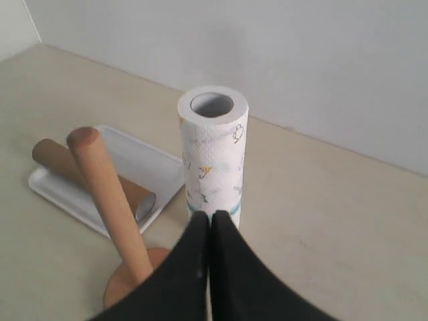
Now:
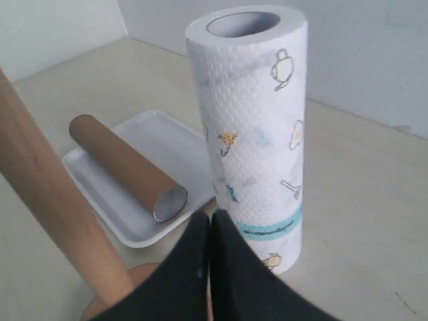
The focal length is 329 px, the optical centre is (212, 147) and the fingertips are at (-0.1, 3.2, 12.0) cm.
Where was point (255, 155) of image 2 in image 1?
[221, 176]
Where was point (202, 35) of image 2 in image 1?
[192, 114]
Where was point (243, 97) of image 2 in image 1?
[217, 149]
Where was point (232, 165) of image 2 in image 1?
[206, 183]
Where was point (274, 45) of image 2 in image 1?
[235, 123]
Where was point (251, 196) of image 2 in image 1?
[216, 198]
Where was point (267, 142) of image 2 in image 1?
[228, 169]
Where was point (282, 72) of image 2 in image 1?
[238, 134]
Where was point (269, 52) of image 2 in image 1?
[233, 127]
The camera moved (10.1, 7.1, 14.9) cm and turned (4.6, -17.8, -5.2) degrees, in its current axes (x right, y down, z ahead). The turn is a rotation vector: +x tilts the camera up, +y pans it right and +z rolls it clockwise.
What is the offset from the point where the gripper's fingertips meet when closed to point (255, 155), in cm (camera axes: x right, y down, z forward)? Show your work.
Same point in image 1: (221, 176)
Lens distortion: small
Without the rotation = (221, 176) rotated by (-4.6, 17.8, 5.2) degrees = (324, 211)
Shift in x = 324 - 255 = 69 px
Pixels from centre = 324 - 212 = 112 px
Depth = (focal length * move right - pixels from centre * move ahead) / shift = (329 * 10.1 - 112 * 14.9) / 69 = (3322.9 - 1668.8) / 69 = 1654.1 / 69 = 24.0 cm
Right of the camera = (x - centre x) * depth / focal length = (255 - 212) * 24.0 / 329 = 3.1 cm
Down from the camera = (y - centre y) * depth / focal length = (155 - 147) * 24.0 / 329 = 0.6 cm
Offset = (right, down, depth) - fingertips = (3.1, 0.6, 24.0) - (-0.1, 3.2, 12.0) = (3.2, -2.6, 12.0) cm
Between the fingers? no
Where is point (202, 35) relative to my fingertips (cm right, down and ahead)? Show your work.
Same point in image 1: (192, 114)
Lens distortion: small
Without the rotation = (192, 114) rotated by (-4.6, 17.8, 5.2) degrees = (298, 143)
Shift in y = 143 - 35 = 108 px
Pixels from centre = 143 - 147 = -4 px
Depth = (focal length * move down - pixels from centre * move ahead) / shift = (329 * 7.1 - (-4) * 14.9) / 108 = (2335.9 - (-59.6)) / 108 = 2395.5 / 108 = 22.2 cm
Right of the camera = (x - centre x) * depth / focal length = (202 - 212) * 22.2 / 329 = -0.7 cm
Down from the camera = (y - centre y) * depth / focal length = (35 - 147) * 22.2 / 329 = -7.6 cm
Offset = (right, down, depth) - fingertips = (-0.7, -7.6, 22.2) - (-0.1, 3.2, 12.0) = (-0.6, -10.8, 10.2) cm
Between the fingers? no
